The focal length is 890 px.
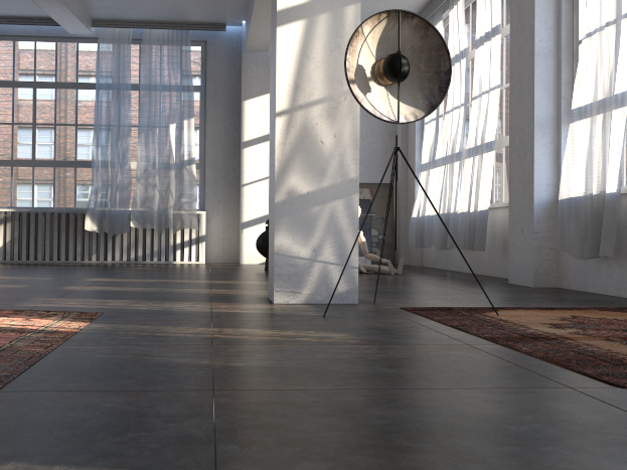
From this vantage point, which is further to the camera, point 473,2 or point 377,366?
point 473,2

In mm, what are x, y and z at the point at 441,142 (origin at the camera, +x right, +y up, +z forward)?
(1776, 1291, 12433)

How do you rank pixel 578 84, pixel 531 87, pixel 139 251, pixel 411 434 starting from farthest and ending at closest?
pixel 139 251 → pixel 531 87 → pixel 578 84 → pixel 411 434

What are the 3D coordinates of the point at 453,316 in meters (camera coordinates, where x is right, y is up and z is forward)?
(0.81, -0.47, 5.18)

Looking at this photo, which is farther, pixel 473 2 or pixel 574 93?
pixel 473 2

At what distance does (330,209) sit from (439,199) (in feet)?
20.9

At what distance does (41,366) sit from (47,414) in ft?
2.78

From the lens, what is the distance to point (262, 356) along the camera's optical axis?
3.41 metres

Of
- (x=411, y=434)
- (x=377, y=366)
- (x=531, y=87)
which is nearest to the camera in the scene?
(x=411, y=434)

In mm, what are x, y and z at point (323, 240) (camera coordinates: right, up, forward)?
(68, -34, 6152)

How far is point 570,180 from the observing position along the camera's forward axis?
7844 mm

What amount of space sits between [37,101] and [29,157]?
3.09ft

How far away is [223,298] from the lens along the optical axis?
21.5 feet

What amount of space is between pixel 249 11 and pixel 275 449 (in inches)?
460

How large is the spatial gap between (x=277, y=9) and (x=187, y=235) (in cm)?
874

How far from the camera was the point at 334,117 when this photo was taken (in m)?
6.16

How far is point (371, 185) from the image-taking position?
15225 millimetres

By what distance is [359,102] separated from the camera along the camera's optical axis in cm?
557

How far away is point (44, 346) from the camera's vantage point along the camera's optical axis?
142 inches

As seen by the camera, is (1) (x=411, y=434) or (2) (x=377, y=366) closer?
(1) (x=411, y=434)

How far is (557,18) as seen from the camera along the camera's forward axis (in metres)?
8.51

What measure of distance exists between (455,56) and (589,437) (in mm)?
10367

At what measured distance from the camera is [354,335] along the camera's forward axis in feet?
13.7
